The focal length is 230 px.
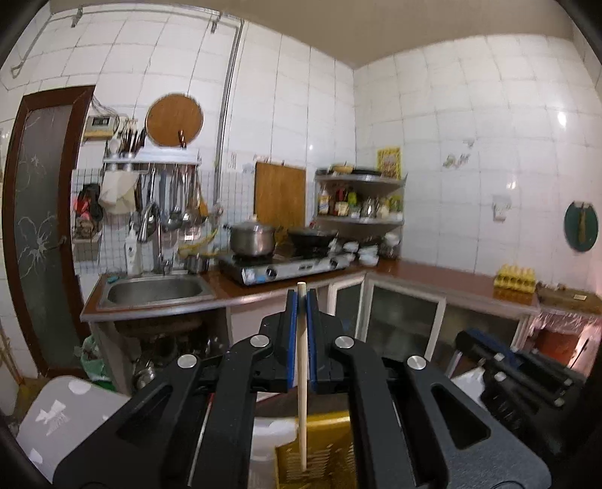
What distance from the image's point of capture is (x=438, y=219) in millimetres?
1564

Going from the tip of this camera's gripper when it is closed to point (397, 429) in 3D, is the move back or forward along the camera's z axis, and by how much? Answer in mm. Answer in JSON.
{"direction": "back", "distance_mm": 91}

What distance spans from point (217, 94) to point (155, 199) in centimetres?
80.8

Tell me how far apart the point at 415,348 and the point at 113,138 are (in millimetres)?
2154

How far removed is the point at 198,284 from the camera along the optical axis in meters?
1.037

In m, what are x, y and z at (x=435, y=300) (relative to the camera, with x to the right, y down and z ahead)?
(0.722, 0.325, 1.070)

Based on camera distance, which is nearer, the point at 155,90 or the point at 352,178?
the point at 155,90

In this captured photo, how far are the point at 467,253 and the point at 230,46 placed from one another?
233.3 centimetres

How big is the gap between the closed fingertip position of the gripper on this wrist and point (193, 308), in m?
0.805

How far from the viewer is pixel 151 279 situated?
1.013 metres

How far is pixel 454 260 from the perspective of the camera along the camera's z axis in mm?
1472

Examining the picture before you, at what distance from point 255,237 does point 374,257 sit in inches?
35.00

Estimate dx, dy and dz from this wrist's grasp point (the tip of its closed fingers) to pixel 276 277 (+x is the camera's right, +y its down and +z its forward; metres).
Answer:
(-0.117, 0.143, 0.967)

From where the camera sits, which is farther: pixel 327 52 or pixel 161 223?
pixel 327 52

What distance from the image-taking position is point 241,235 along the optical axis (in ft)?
3.779

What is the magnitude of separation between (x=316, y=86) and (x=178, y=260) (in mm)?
1819

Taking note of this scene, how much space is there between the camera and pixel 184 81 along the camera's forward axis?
1.107 metres

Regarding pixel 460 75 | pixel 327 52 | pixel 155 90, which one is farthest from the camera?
pixel 327 52

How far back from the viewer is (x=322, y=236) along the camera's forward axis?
1382mm

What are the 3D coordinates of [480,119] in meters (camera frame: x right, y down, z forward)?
(1.340, -0.901, 1.165)

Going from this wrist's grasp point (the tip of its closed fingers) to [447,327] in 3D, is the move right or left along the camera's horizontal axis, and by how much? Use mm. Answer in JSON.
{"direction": "right", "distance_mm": 813}

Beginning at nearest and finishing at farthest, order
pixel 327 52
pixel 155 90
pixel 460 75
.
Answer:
pixel 155 90 < pixel 460 75 < pixel 327 52

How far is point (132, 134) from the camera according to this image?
3.001 feet

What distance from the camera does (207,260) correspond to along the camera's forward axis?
50.06 inches

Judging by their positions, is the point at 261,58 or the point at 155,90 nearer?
the point at 155,90

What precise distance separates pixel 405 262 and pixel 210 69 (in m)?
2.045

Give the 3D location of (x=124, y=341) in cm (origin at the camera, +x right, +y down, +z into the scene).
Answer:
(-107.7, 62.2, 100.9)
